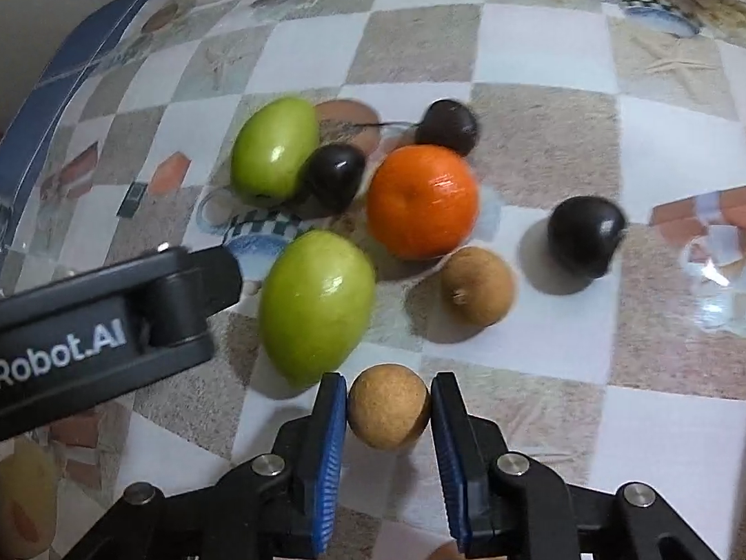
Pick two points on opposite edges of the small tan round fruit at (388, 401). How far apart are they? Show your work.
Real span ≈ 2.5 cm
Endpoints: (388, 363), (388, 450)
Apparent span = 450 - 363 = 87 px
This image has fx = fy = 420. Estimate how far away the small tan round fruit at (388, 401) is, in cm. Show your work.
Depth = focal length · real span / apparent span = 420 · 2.5 / 87 = 12.1 cm
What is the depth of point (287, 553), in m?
0.066
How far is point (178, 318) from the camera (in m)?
0.061
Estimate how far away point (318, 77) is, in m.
0.209
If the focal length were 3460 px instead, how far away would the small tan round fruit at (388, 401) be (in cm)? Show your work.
Depth = focal length · real span / apparent span = 3460 · 2.5 / 87 = 99.4 cm
